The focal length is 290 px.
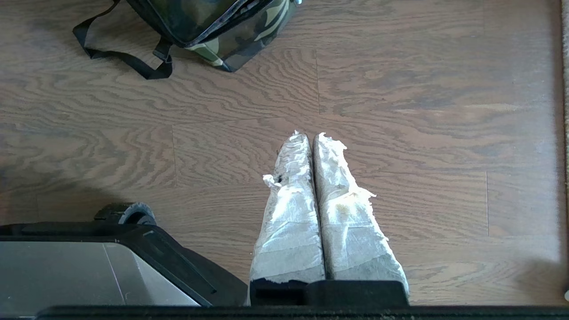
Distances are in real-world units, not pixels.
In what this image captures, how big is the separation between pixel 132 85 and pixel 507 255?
2.708 feet

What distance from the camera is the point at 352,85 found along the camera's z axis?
0.561m

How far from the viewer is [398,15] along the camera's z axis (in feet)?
1.803

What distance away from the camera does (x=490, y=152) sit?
0.549 m

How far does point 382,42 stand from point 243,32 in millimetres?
274

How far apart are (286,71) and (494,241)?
52.6 cm

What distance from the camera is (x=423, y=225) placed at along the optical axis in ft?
1.849

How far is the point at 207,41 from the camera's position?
420mm

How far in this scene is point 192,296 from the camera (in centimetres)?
34.6

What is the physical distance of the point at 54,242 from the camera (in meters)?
0.341

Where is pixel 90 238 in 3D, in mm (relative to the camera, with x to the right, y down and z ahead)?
(-234, 91, 341)

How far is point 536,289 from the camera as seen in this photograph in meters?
0.561

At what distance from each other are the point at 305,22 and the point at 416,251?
50.1cm

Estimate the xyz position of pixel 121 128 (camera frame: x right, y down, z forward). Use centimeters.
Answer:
(-34.3, -6.9, 59.5)

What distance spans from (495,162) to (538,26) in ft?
0.860

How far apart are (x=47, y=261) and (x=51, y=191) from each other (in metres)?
0.348

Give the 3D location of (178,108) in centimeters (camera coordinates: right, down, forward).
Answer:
(-22.1, -10.9, 58.6)

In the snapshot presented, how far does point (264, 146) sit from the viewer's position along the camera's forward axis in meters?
0.578
